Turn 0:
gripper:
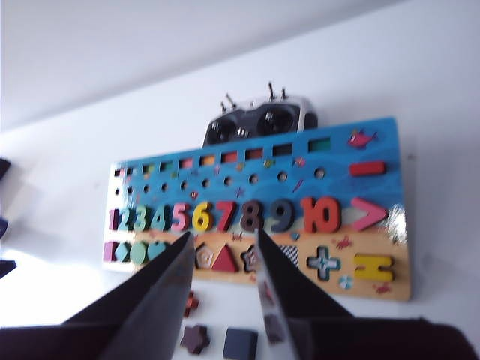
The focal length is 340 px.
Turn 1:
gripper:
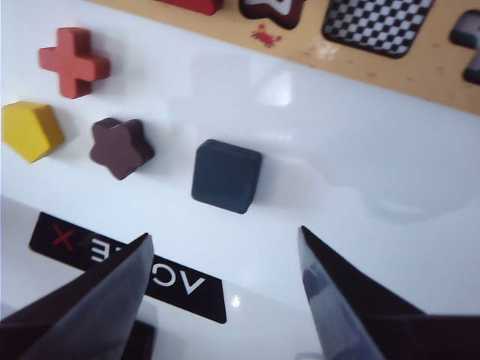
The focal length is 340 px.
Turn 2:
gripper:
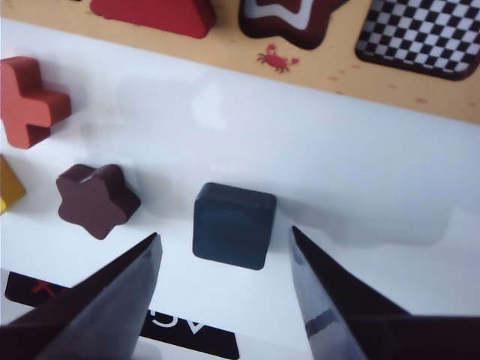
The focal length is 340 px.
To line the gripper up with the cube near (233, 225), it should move 0.4 cm right and 0.5 cm up.
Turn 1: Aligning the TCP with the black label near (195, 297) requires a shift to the left.
